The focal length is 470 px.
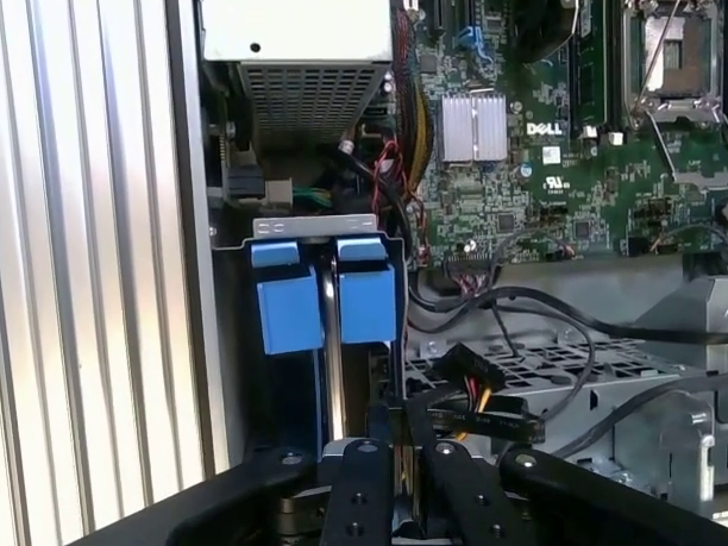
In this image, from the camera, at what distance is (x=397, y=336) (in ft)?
0.592

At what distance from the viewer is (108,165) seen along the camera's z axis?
30.1 cm

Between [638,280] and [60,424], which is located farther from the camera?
[638,280]

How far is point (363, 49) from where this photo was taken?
0.158 meters

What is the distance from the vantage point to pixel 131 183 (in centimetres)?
30.4

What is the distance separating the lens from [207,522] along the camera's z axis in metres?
0.085

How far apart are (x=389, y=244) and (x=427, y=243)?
14.7 cm

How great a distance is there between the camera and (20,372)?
298 millimetres

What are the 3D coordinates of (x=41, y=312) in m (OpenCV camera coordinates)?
(-0.208, 0.025, 0.299)

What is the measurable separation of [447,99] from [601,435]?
21.7cm

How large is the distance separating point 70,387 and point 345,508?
293 millimetres

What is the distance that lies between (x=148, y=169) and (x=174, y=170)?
1.7 cm

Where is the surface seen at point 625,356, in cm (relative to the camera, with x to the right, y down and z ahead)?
(16.7, 5.3, 29.9)

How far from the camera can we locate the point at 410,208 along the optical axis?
30.6 cm

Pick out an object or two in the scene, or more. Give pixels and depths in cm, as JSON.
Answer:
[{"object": "motherboard", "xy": [515, 189], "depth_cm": 32.6}]

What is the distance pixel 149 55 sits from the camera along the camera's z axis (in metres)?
0.300

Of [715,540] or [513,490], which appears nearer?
[715,540]

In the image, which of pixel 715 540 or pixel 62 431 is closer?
pixel 715 540
